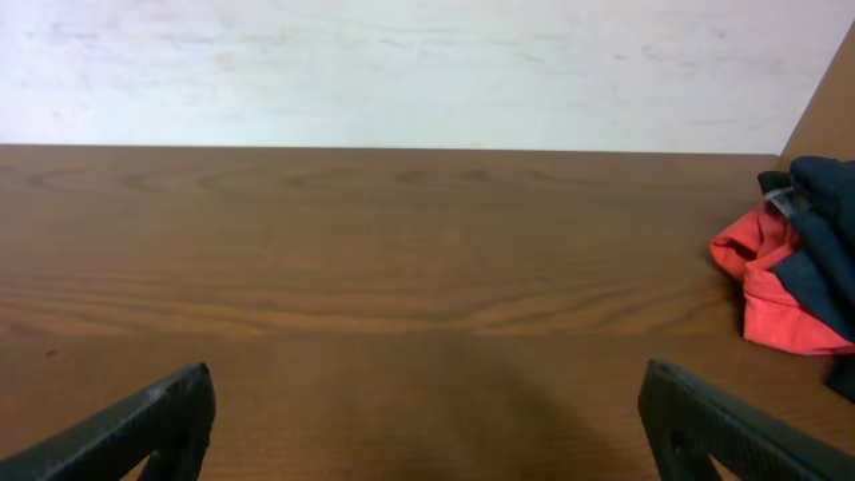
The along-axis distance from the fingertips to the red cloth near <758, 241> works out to 259 mm.
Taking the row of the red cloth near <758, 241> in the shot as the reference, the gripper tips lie below it.
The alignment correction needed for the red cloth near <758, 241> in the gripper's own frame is 280 mm to the right and 81 mm down.
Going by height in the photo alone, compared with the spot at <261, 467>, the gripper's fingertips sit higher.
